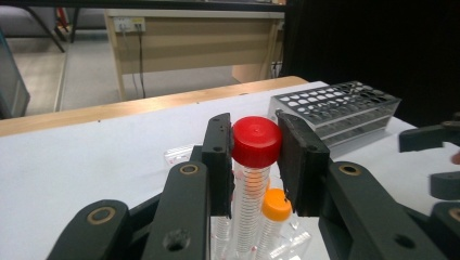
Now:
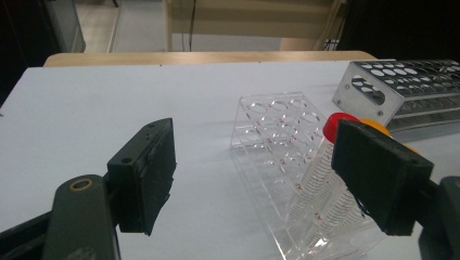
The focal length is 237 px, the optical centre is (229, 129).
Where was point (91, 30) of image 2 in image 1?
[36, 79]
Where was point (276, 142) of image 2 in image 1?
hidden
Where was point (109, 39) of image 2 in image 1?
[56, 86]
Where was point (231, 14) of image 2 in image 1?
[179, 50]
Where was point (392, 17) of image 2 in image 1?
[320, 39]
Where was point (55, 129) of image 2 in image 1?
out of view
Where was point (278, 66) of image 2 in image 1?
[215, 104]
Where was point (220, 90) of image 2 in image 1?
[159, 138]
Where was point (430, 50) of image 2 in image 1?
[355, 64]
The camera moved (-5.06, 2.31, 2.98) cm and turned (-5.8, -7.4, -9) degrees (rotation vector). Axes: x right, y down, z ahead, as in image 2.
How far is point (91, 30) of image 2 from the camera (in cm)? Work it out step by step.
Same point in image 1: (36, 79)
Lens distortion: small
Without the rotation = (36, 79) rotated by (5.8, 7.4, 9) degrees = (88, 33)
Shift in x = 88 - 91 = -3 px, too small to triangulate
Depth by eye ≈ 226.0 cm
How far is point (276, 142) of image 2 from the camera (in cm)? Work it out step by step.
Same point in image 1: hidden, so can't triangulate
Depth by eye ≈ 20.4 cm
